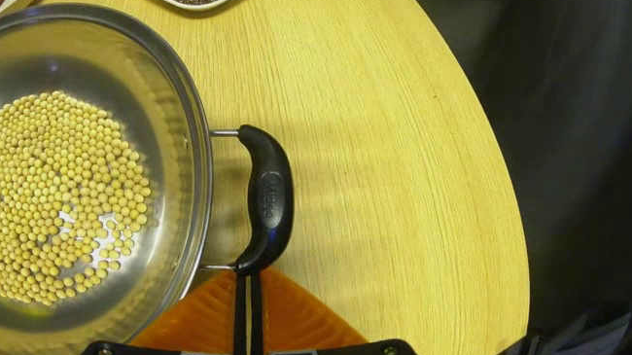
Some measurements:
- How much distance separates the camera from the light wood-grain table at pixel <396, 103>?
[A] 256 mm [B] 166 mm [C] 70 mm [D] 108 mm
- [A]
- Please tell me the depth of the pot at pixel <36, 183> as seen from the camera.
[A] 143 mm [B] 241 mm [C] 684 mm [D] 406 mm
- [A]
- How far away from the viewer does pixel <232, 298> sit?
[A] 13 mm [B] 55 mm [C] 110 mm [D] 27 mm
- [C]
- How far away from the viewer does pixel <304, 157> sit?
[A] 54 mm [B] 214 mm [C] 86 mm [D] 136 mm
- [B]
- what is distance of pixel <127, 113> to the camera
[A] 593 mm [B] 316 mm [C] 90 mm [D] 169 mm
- [D]
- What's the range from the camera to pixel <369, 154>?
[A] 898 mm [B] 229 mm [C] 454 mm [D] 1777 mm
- [B]
